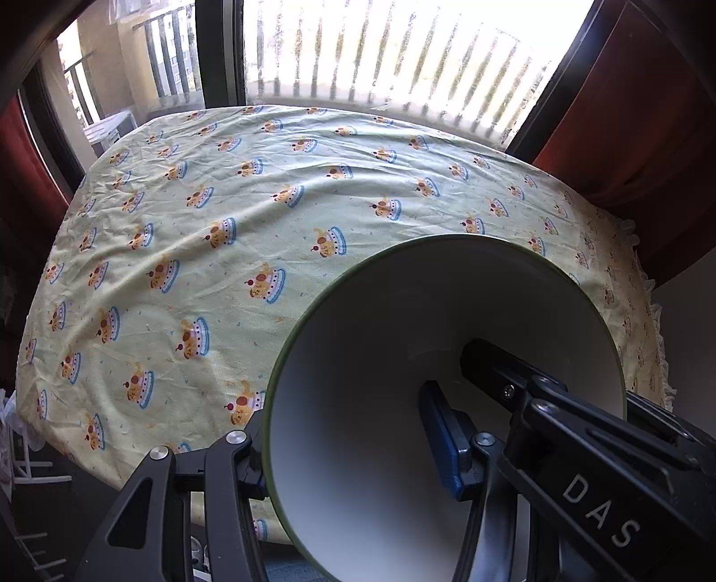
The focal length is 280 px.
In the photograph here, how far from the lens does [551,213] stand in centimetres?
38.6

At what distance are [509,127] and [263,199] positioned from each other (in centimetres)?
230.3

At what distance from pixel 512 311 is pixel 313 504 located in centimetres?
10.4

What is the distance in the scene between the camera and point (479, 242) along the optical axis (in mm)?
86

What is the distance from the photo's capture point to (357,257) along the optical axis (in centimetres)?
27.6

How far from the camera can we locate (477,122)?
1.649 metres

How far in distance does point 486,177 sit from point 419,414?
0.416 metres

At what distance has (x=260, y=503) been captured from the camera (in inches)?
6.95

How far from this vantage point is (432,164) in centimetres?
36.3

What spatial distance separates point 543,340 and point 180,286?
292 mm

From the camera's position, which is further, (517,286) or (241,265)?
(241,265)

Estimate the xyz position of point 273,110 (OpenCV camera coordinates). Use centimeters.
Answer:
(-15.1, -35.2, 36.6)

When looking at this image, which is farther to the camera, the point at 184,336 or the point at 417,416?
the point at 184,336

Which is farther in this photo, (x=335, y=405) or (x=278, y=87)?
(x=278, y=87)

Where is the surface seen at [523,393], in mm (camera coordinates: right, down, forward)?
(52, 26, 75)

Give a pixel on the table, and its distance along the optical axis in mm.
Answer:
(268, 201), 279 mm

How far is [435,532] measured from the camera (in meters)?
0.088

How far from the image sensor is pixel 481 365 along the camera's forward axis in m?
0.102

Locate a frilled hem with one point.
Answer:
[648,291]
